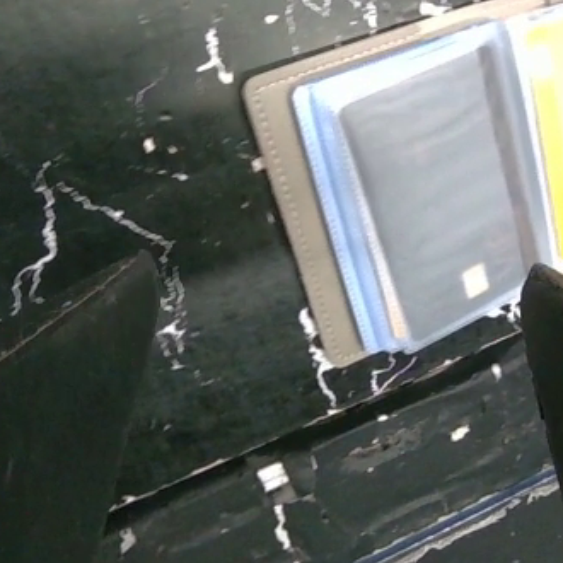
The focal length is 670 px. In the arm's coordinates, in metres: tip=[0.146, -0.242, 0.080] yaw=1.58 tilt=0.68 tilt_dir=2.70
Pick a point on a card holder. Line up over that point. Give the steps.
Card holder: pixel (509, 120)
Going straight down, the gripper lands at: (273, 203)
Gap right in the picture ~ 0.075 m
Gap up in the picture ~ 0.023 m
Picture right, in the arm's axes = (cos(yaw), sin(yaw)) = (cos(1.58), sin(1.58)) = (-0.009, 1.000)
Picture up, in the arm's axes = (-sin(yaw), cos(yaw)) = (-1.000, -0.009)
Move = gap right * picture right + gap up * picture up = 0.075 * (-0.009, 1.000) + 0.023 * (-1.000, -0.009) = (-0.024, 0.075) m
New position = tip + move = (0.146, -0.242) + (-0.024, 0.075) = (0.122, -0.167) m
Length of the move = sqrt((-0.024)**2 + 0.075**2) = 0.079 m
Already lined up (within 0.02 m)? 0.079 >= 0.02, so no
